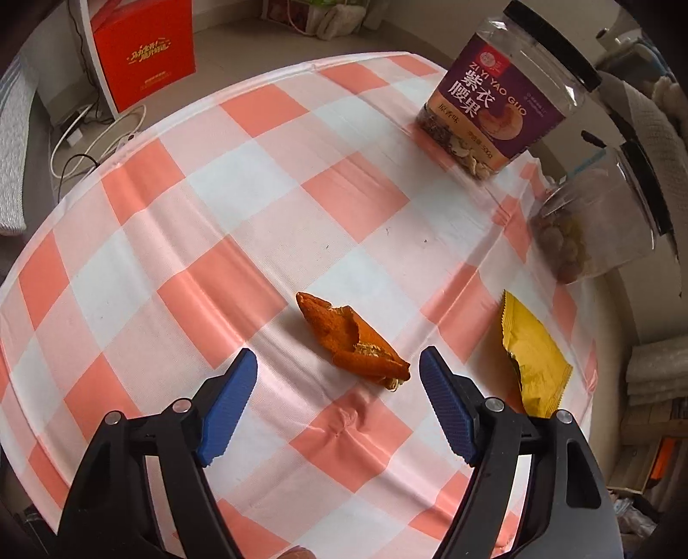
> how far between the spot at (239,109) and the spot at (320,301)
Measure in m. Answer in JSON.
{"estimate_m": 0.172}
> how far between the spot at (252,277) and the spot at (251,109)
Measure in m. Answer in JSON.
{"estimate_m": 0.144}
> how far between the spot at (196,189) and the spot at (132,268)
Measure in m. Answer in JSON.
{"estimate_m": 0.066}
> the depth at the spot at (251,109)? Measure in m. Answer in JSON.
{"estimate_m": 0.174}
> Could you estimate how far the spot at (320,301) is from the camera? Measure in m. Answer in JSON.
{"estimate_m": 0.134}
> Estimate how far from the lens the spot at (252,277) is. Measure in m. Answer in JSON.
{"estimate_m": 0.143}
